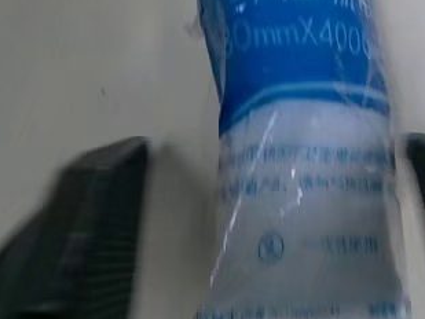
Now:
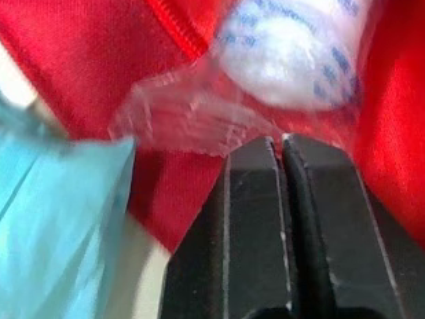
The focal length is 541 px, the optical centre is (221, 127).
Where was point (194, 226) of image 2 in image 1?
on the gripper
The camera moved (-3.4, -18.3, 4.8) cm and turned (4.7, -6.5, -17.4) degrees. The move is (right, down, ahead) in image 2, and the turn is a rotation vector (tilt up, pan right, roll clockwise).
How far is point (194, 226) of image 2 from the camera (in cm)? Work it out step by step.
Match in image 1: it moves with the camera, so can't triangulate
Depth ~ 6.8 cm
